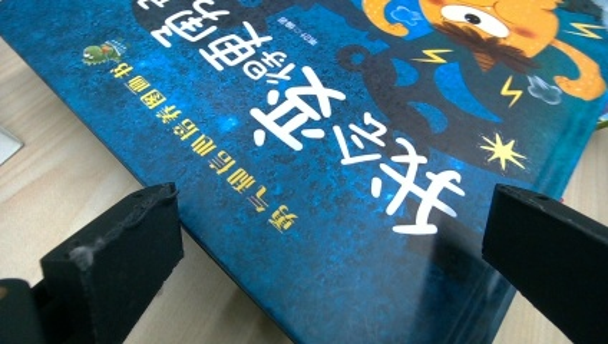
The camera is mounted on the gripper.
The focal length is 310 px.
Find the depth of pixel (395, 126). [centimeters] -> I'd say 11.5 centimeters.
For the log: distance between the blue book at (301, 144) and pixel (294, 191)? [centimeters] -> Roughly 1.8 centimeters.
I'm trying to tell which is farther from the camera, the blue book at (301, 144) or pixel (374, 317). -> the blue book at (301, 144)
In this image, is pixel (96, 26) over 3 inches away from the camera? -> Yes.
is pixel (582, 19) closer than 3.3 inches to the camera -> No.
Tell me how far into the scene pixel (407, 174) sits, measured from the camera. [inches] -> Approximately 4.1 inches.
